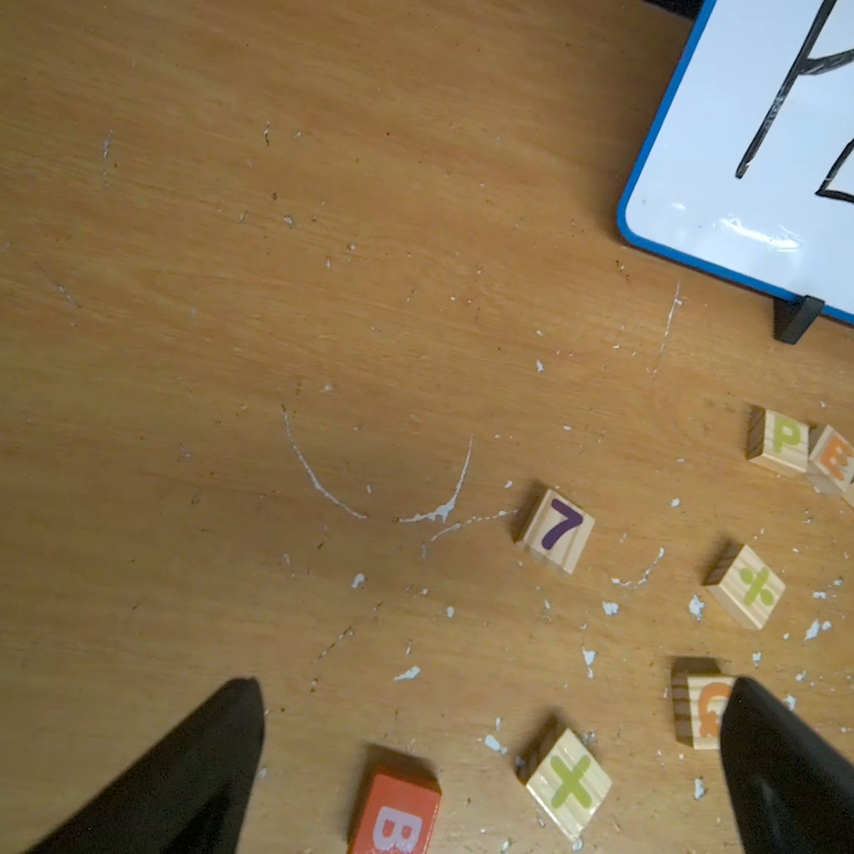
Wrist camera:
Centering the claw on the orange-lettered block @ [396, 823] means moving it 3.1 centimetres to the left and 12.9 centimetres down.
Along the tool axis, the orange-lettered block @ [396, 823] sits beyond the tool tip by 4.1 centimetres.
